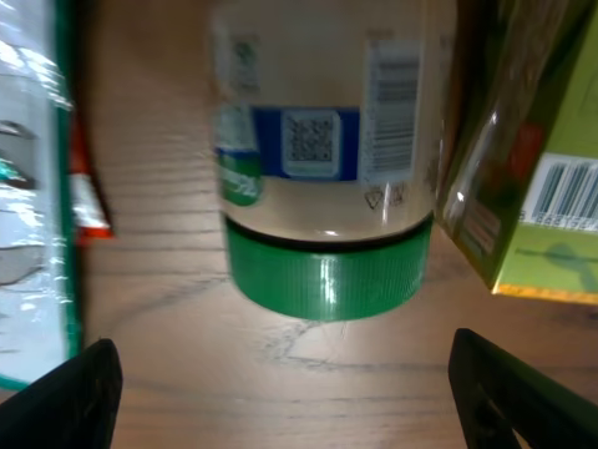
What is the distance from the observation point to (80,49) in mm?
143

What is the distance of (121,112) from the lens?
0.152 meters

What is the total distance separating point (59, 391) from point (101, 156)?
11.2 cm

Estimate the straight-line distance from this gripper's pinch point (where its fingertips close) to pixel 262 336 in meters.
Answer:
0.105

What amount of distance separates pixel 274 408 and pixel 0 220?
157 mm

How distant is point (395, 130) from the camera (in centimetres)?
9.4

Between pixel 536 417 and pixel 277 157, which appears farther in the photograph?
pixel 277 157

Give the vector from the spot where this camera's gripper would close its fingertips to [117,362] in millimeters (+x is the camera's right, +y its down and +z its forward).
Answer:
(-39, -1, 2)

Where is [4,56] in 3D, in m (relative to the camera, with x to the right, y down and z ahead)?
(-0.089, -0.051, 0.116)

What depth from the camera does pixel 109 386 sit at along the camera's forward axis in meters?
0.089

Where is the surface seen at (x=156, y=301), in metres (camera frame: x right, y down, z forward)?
(-0.067, 0.036, 0.187)

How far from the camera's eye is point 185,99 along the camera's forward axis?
151mm

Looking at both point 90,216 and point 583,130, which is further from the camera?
point 90,216

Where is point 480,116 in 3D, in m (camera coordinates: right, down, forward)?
(0.062, -0.037, 0.142)

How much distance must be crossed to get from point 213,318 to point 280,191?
0.113 metres

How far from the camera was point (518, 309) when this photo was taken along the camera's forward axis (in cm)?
19.2

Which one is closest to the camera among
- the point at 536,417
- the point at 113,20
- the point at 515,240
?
the point at 536,417

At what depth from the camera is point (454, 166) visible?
0.524 feet

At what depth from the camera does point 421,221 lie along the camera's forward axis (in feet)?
0.365

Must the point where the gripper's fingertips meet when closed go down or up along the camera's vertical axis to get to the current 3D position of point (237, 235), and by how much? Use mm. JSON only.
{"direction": "up", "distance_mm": 31}

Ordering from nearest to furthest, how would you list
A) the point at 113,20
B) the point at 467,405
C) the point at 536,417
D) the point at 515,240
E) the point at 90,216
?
1. the point at 536,417
2. the point at 467,405
3. the point at 515,240
4. the point at 113,20
5. the point at 90,216

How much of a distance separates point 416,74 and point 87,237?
0.488 feet

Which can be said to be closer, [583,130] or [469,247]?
[583,130]

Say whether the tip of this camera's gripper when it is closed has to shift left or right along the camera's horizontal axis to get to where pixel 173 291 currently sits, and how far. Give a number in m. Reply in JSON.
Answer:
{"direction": "left", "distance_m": 0.053}

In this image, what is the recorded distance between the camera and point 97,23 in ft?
0.458

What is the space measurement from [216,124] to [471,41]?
3.91 inches

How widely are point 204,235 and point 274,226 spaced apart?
78 millimetres
